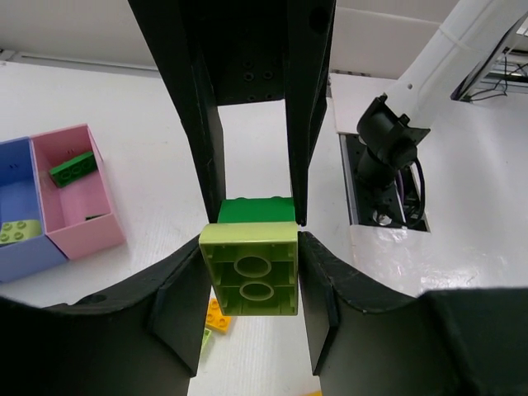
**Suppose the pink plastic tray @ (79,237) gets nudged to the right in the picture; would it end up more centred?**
yes

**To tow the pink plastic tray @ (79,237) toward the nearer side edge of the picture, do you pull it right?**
no

